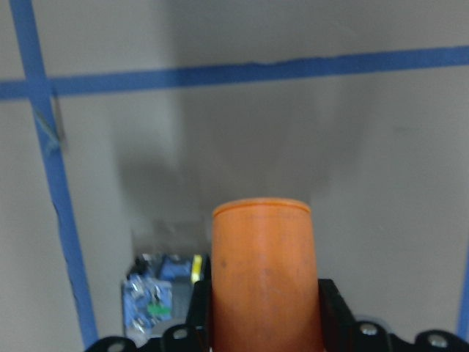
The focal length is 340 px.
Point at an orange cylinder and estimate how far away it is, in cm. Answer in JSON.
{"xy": [264, 273], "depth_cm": 13.1}
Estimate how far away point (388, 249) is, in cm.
20.7
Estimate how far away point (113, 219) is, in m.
0.189
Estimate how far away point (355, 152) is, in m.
0.189
